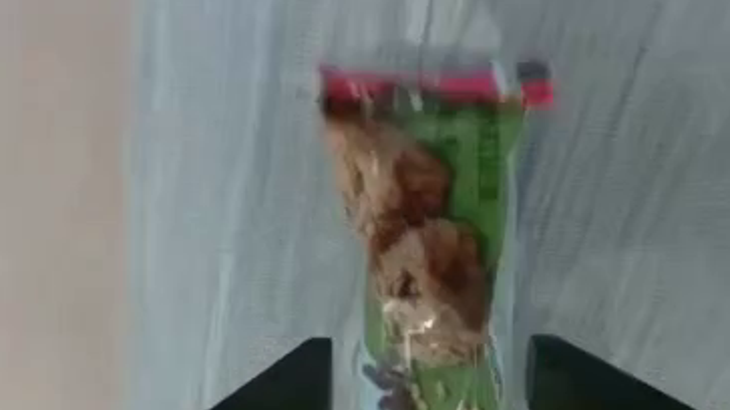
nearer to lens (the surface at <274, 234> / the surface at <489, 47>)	surface at <489, 47>
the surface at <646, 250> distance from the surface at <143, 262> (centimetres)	11.4
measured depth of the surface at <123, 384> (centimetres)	17.1
